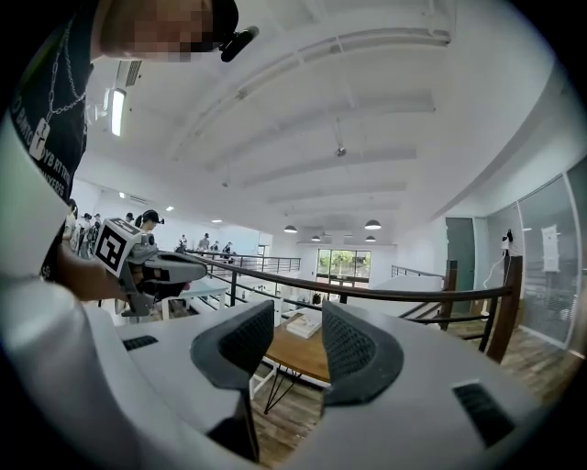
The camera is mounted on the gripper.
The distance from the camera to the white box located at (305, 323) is 0.91 m.
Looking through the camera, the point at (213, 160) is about 3.68 m away.
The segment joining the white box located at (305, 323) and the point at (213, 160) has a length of 4.84 m.
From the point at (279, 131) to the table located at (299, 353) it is 3.58 m.
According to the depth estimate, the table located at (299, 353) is 0.63 m from the camera.
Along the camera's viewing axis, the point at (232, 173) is 4.55 m out.
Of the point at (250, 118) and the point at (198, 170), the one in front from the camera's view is the point at (250, 118).
